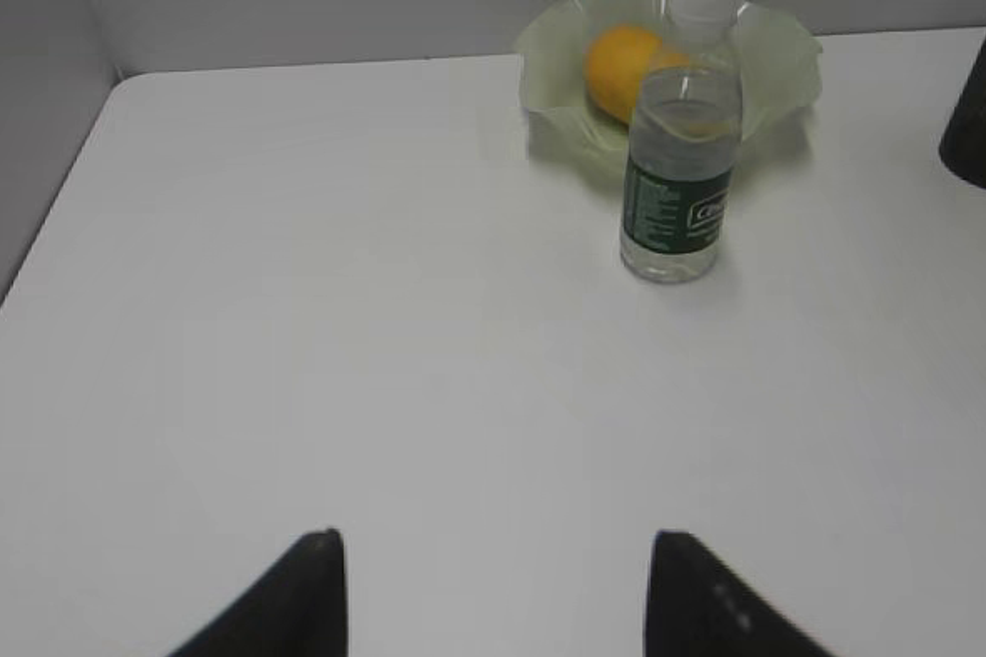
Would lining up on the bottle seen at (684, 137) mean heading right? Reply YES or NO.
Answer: YES
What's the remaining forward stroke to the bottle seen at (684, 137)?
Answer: 34 cm
